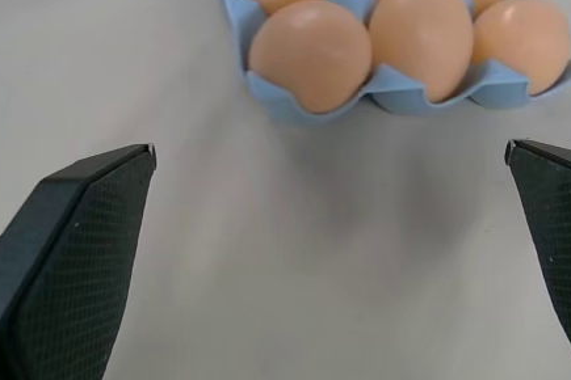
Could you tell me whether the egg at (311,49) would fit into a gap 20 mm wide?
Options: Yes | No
No
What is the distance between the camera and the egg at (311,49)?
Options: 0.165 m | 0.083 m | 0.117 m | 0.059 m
0.165 m
